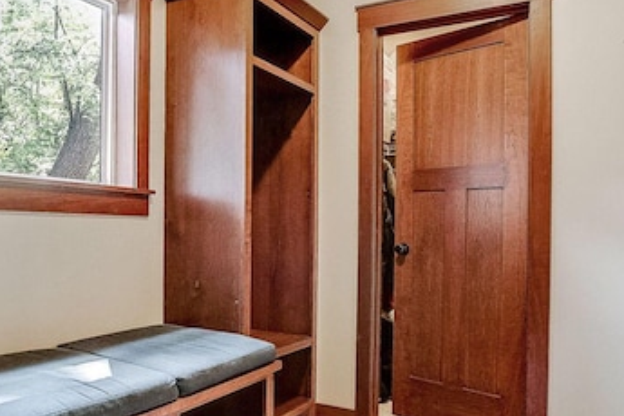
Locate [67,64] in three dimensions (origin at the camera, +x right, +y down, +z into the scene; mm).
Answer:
(-996, -585, 2210)

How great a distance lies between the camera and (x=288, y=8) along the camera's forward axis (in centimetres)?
273

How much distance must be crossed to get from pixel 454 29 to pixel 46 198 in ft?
7.42

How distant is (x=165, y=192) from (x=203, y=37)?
0.72m

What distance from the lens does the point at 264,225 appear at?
308 centimetres

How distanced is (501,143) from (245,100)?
49.8 inches

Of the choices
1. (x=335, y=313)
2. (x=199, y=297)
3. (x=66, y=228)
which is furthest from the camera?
(x=335, y=313)

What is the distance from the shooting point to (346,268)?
2.91 meters

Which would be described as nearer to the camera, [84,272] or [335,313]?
[84,272]

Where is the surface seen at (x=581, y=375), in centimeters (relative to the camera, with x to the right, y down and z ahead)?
(110, 69, 243)

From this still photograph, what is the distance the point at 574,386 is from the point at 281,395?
53.9 inches

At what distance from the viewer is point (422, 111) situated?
10.2 ft

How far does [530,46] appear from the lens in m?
2.60

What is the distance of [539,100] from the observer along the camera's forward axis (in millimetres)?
2555

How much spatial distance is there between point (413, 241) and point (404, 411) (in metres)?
0.92

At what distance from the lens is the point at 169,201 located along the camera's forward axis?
257cm

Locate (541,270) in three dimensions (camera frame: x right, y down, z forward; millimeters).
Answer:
(966, 270, 2512)

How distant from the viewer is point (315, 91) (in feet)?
9.79

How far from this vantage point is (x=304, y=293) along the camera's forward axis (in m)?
2.93

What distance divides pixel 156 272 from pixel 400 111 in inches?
63.5

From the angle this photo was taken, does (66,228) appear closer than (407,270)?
Yes

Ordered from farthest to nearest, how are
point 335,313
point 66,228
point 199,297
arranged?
1. point 335,313
2. point 199,297
3. point 66,228

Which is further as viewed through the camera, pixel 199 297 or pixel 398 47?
pixel 398 47
